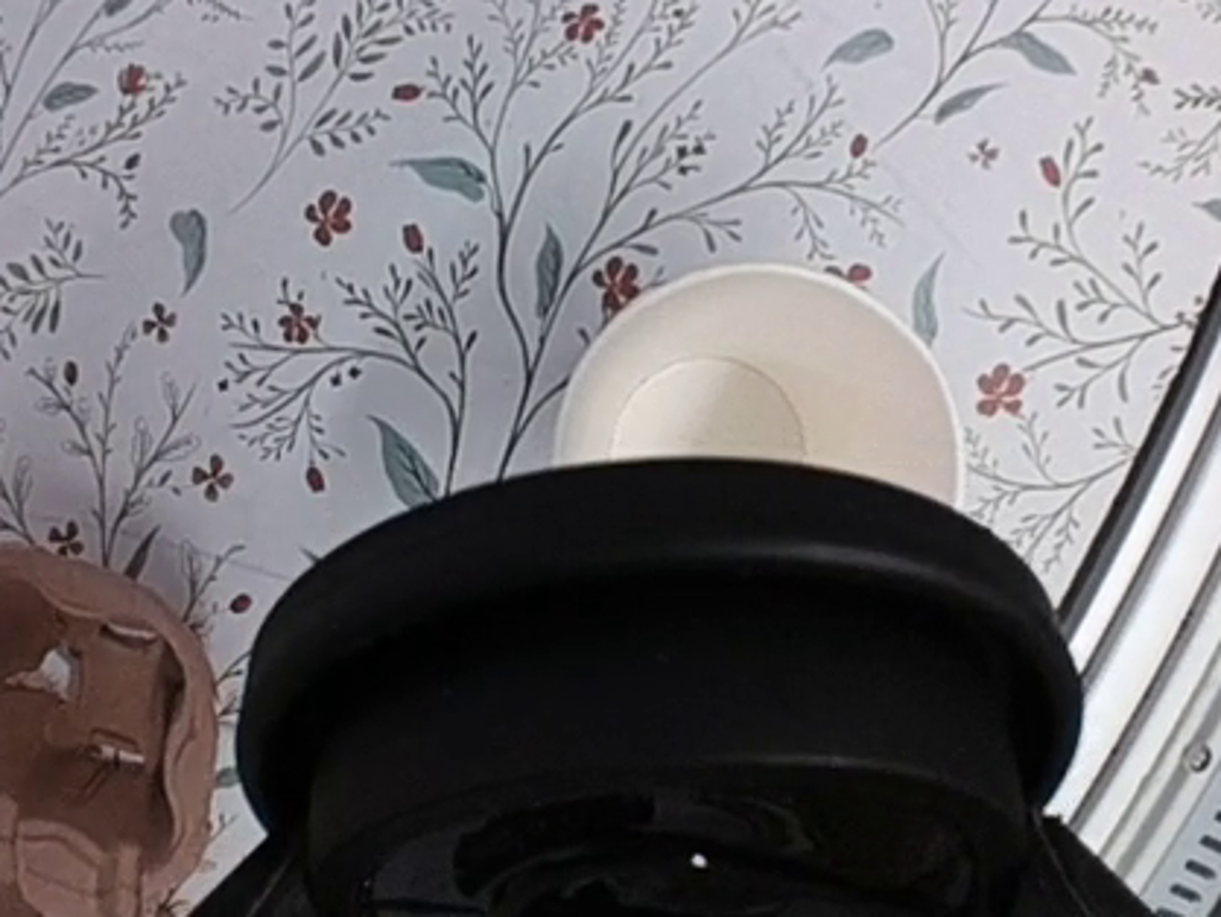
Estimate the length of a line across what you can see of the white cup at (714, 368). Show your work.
Real size ≈ 7.7 cm
Opposite edges: (586, 355), (947, 393)
Apparent size = √((947 - 586)² + (393 - 355)²) = 363 px
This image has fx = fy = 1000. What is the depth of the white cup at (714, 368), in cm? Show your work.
Distance from the camera = focal length · real size / apparent size = 1000 · 7.7 / 363 = 21.2 cm
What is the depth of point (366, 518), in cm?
30.5
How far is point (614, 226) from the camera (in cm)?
31.4
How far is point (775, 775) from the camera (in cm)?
6.5
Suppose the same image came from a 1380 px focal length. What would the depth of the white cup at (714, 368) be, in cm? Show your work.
Distance from the camera = focal length · real size / apparent size = 1380 · 7.7 / 363 = 29.3 cm
